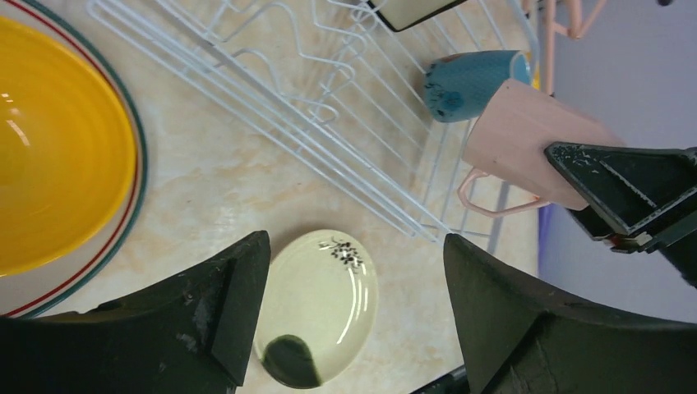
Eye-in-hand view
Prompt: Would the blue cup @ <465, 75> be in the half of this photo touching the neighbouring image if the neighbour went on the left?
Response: no

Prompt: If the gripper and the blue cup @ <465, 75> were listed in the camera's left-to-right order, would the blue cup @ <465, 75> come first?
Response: no

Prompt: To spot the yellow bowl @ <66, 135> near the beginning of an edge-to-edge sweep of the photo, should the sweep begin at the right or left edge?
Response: left

